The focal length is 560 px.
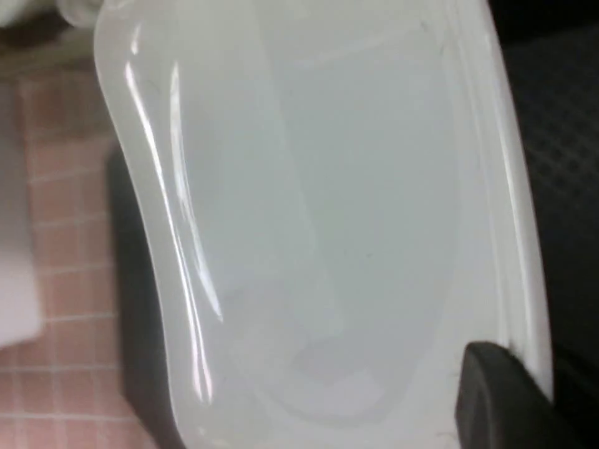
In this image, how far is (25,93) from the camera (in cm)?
50.6

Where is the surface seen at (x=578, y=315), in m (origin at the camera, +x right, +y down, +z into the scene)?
(0.156, 0.051, 0.317)

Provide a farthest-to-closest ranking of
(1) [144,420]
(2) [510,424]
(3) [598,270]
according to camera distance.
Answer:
(1) [144,420]
(3) [598,270]
(2) [510,424]

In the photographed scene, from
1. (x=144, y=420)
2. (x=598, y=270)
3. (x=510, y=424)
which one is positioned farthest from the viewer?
(x=144, y=420)

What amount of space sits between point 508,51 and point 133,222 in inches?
11.40

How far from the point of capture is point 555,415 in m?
0.086

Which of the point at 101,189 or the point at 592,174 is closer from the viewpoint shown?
the point at 592,174

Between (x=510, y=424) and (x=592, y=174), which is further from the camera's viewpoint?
(x=592, y=174)

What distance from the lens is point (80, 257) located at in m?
0.475

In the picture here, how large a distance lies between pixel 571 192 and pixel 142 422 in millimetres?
345

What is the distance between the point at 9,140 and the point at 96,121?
78mm

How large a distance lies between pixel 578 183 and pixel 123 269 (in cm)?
32.3

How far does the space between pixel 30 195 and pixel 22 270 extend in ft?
0.224

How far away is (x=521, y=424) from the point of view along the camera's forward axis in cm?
8.1

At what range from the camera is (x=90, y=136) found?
1.561 feet

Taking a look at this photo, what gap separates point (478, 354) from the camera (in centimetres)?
10.1

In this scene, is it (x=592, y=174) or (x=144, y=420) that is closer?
(x=592, y=174)

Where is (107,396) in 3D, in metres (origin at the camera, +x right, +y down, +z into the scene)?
(-0.153, 0.138, 0.454)

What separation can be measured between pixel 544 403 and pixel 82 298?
0.444 meters

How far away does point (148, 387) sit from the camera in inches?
17.25

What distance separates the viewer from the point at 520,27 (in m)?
0.334

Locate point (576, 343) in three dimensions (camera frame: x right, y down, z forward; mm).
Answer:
(156, 67, 316)

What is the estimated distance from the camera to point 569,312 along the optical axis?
31.9cm
